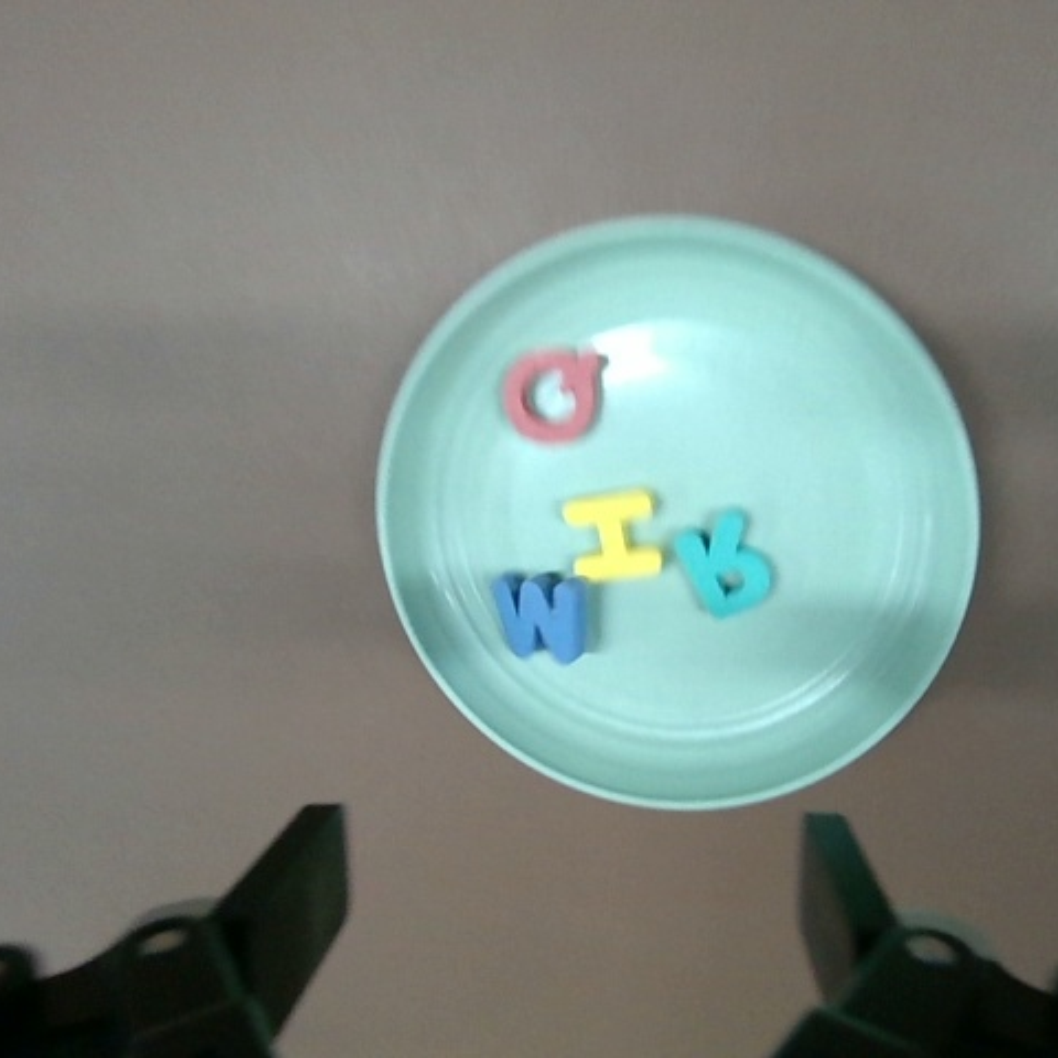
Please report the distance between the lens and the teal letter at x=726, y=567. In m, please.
Estimated at 0.292 m.
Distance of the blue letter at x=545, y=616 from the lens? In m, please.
The camera is 0.310 m from the blue letter at x=545, y=616.
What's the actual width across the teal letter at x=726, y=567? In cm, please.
I'd estimate 2.6 cm.
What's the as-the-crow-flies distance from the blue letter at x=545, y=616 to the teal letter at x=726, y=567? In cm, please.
That's roughly 6.8 cm.
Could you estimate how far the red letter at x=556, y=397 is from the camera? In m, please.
Around 0.297 m.
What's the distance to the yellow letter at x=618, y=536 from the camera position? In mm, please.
It's roughly 298 mm from the lens.
